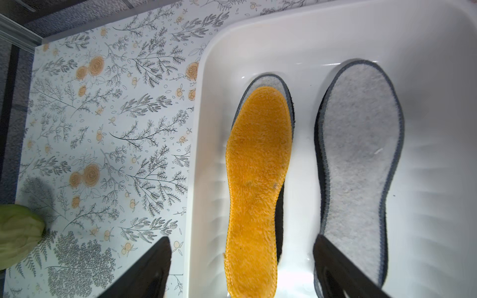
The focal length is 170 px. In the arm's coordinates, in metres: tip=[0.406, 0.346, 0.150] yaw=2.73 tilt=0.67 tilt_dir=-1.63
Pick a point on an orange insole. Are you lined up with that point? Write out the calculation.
Orange insole: pixel (259, 144)
Spot straight below the gripper: (263, 214)
Gap right in the picture ~ -0.005 m
Gap up in the picture ~ 0.074 m
Picture right, in the arm's axes = (cos(yaw), sin(yaw)) = (cos(2.73), sin(2.73)) = (-0.916, 0.400)
Picture up, in the arm's axes = (-sin(yaw), cos(yaw)) = (-0.400, -0.916)
Move = gap right * picture right + gap up * picture up = -0.005 * (-0.916, 0.400) + 0.074 * (-0.400, -0.916) = (-0.025, -0.070) m
Goal = tip + move = (0.406, 0.346) + (-0.025, -0.070) = (0.381, 0.276) m
Distance to move = sqrt((-0.025)**2 + (-0.070)**2) = 0.074 m
Lined up (within 0.02 m)? 0.074 >= 0.02, so no
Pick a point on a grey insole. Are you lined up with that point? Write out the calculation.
Grey insole: pixel (360, 121)
Spot straight below the gripper: (263, 214)
Gap right in the picture ~ 0.107 m
Gap up in the picture ~ 0.096 m
Picture right, in the arm's axes = (cos(yaw), sin(yaw)) = (cos(2.73), sin(2.73)) = (-0.916, 0.400)
Picture up, in the arm's axes = (-sin(yaw), cos(yaw)) = (-0.400, -0.916)
Move = gap right * picture right + gap up * picture up = 0.107 * (-0.916, 0.400) + 0.096 * (-0.400, -0.916) = (-0.136, -0.045) m
Goal = tip + move = (0.406, 0.346) + (-0.136, -0.045) = (0.270, 0.301) m
Distance to move = sqrt((-0.136)**2 + (-0.045)**2) = 0.143 m
Lined up (within 0.02 m)? 0.143 >= 0.02, so no
